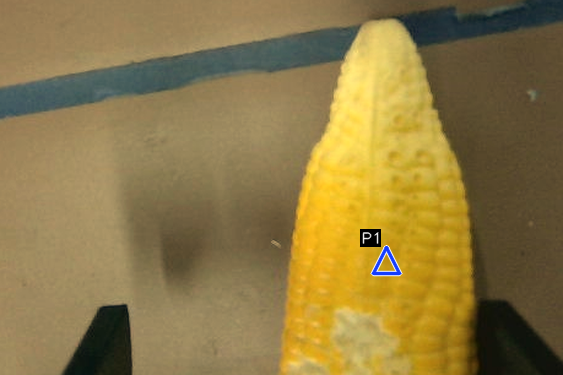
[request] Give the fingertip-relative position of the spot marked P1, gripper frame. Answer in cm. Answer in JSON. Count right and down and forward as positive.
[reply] {"right_cm": 1.8, "down_cm": -2.7, "forward_cm": -2.9}
